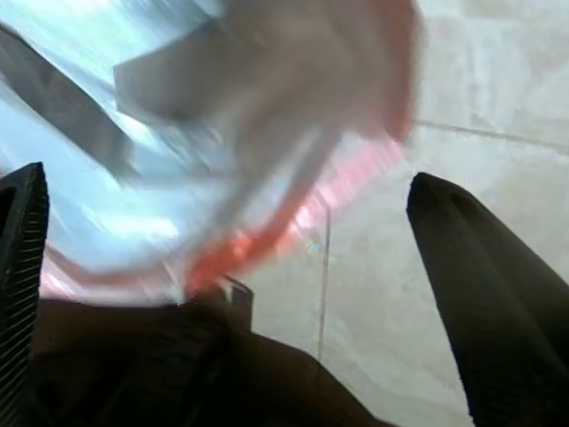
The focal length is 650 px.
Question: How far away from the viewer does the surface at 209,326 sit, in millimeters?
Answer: Approximately 652 mm.

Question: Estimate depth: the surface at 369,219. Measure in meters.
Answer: It's 0.517 m away.

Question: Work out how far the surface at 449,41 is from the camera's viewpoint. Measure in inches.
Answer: I'd estimate 16.2 in.

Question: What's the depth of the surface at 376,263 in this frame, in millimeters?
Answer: The camera is 542 mm from the surface at 376,263.

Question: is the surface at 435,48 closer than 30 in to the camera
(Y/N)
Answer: Y

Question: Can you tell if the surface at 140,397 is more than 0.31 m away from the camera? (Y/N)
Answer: Y

